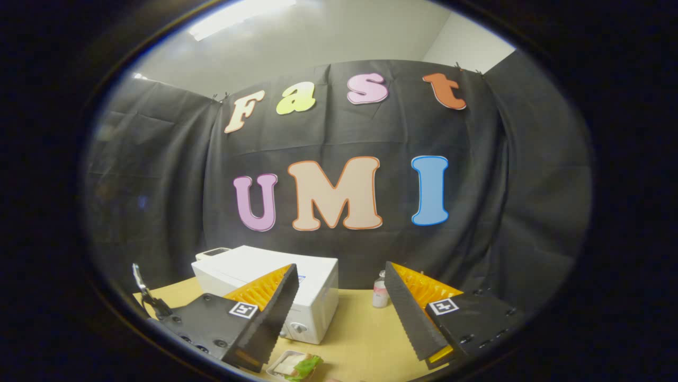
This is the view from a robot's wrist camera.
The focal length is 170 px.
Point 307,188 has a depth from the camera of 658 millimetres.
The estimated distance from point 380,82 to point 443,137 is 418 millimetres.
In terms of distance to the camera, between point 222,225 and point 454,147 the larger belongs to point 222,225.
